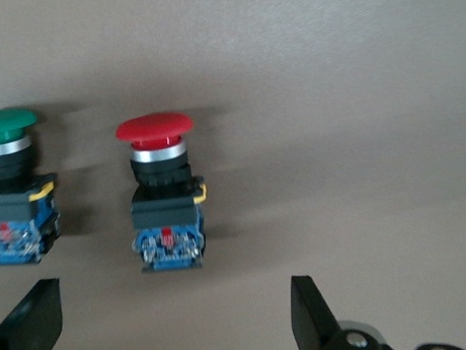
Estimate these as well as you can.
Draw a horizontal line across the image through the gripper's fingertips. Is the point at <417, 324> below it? Yes.
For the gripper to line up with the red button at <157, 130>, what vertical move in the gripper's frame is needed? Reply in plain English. In the tool frame, the up-or-down offset from the tool line to the red button at <157, 130> is 6.1 centimetres up.
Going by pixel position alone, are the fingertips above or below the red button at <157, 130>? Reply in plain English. The fingertips appear below the red button at <157, 130> in the image.
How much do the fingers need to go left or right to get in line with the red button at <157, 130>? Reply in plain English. The lateral move that lines the hand up with the red button at <157, 130> is 1.1 centimetres to the left.
